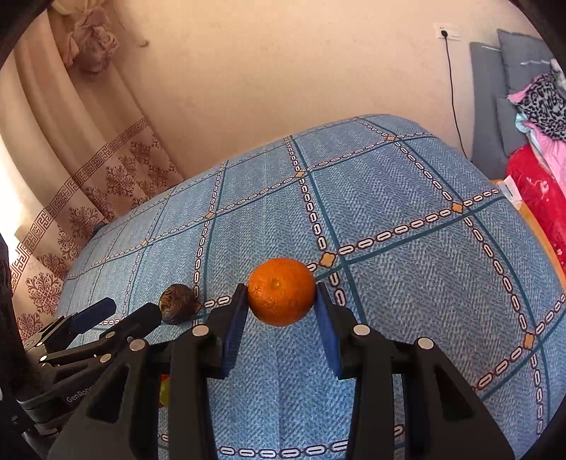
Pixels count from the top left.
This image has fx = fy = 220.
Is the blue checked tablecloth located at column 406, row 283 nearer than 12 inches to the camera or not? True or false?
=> True
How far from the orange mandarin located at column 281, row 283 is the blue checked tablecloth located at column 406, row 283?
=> 3.4 inches
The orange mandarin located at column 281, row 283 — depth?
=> 4.2 inches
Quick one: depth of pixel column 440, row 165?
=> 6.9 inches
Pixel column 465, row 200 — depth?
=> 5.6 inches
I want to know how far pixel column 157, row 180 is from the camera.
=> 36.9 inches
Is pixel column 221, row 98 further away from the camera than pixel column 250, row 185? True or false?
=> True
